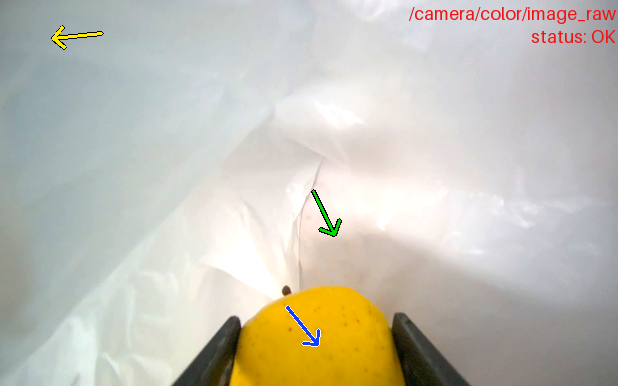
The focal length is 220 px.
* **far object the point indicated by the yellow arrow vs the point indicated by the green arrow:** the point indicated by the yellow arrow
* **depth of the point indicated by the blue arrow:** 75 mm
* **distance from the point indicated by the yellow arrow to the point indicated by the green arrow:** 542 mm
